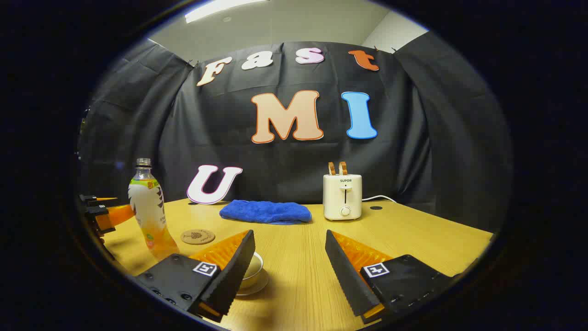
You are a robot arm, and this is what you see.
Which one is more distant from the lens: the white toaster @ (342, 195) or the spot at pixel (266, 132)? -> The spot at pixel (266, 132).
I need to know if the folded blue cloth @ (265, 211) is closer than 35 inches to the camera. -> Yes.
Say whether the spot at pixel (172, 165) sits closer to the lens than the spot at pixel (342, 233) does. -> No.
What's the distance from my viewpoint to the spot at pixel (295, 166), in inches? -> Approx. 29.9 inches.
How long would a straight line from the white toaster @ (342, 195) to the spot at pixel (342, 233) be, in inches? -> Approx. 5.5 inches.
Taking 11 inches as the threshold, is the spot at pixel (375, 159) beyond it from the camera? -> Yes.
Work out how far the spot at pixel (380, 166) is from the camera's viewpoint. (Unit: inches) -> Approx. 26.2 inches.
Looking at this photo, what's the depth of the spot at pixel (223, 217), in inches? -> Approx. 18.5 inches.
